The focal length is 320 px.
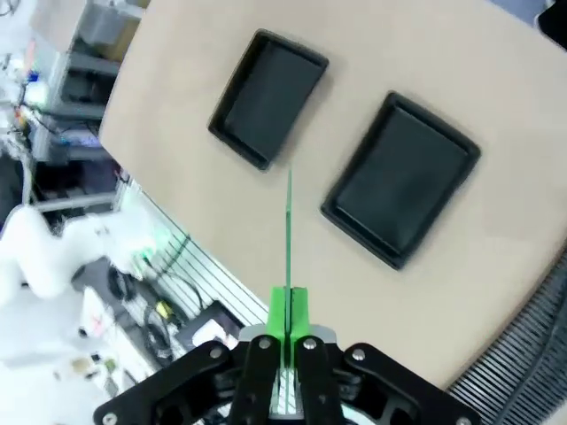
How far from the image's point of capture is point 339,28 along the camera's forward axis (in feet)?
1.333

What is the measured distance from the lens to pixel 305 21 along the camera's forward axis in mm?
429

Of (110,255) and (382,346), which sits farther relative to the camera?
(110,255)

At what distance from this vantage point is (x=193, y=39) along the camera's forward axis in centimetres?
53.5

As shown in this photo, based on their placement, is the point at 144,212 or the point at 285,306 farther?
the point at 144,212

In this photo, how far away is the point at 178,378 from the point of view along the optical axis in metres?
0.087

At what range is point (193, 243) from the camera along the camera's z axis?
78.9cm

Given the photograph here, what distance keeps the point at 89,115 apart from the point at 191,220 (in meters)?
1.392

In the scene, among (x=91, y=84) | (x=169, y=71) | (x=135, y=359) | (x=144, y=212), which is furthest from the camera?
(x=91, y=84)

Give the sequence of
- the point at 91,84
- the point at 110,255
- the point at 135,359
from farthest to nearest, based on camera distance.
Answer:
the point at 91,84 → the point at 135,359 → the point at 110,255

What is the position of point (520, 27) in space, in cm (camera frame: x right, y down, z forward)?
(32.2, -26.3, 28.2)

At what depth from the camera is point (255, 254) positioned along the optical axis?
1.733 feet

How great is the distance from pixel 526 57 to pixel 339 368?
0.446 meters

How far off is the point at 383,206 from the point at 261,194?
0.640 ft

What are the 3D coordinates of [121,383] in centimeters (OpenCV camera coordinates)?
(-64.3, 64.7, 102.7)

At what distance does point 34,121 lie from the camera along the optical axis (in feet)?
4.177

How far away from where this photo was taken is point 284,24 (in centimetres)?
44.5

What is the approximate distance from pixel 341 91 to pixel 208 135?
0.251 meters

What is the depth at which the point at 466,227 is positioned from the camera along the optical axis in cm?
36.6

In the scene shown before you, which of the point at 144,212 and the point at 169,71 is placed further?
the point at 144,212

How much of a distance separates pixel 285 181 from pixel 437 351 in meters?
0.344

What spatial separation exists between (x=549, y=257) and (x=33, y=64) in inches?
95.30

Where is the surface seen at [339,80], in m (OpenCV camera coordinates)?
(0.081, -0.203, 0.420)
